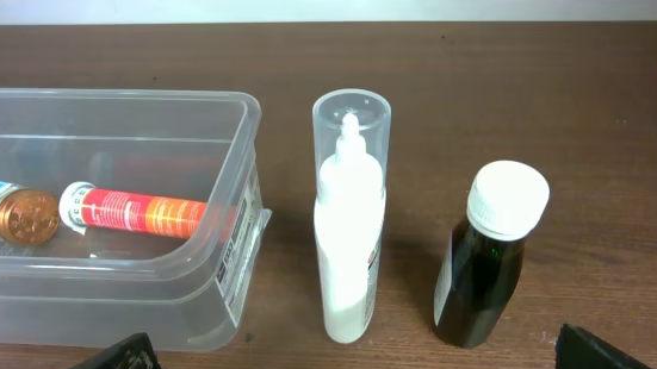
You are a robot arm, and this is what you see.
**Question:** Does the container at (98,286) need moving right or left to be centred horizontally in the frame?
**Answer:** right

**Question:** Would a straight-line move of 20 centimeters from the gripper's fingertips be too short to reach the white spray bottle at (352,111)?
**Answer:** no

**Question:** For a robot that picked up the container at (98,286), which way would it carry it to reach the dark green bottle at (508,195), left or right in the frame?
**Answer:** right

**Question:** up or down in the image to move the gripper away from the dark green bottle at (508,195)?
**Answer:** down

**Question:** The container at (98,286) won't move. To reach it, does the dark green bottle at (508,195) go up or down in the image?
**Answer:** down

